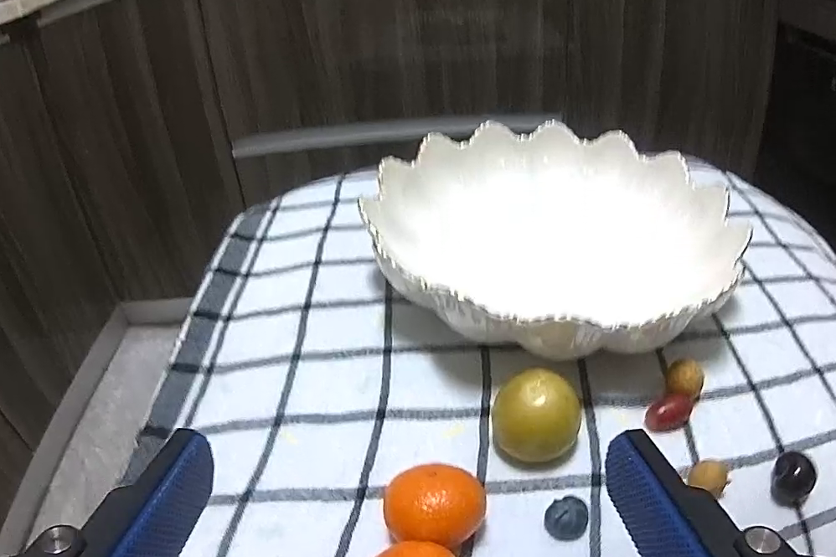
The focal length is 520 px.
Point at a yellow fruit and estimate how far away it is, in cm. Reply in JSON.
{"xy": [538, 410], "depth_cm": 24.3}
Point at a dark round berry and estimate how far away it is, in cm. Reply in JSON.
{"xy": [793, 471], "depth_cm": 20.3}
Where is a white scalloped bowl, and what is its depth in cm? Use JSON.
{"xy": [547, 240], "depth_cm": 42.0}
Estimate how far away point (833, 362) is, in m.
0.273
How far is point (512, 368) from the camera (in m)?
0.318
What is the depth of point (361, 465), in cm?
26.8
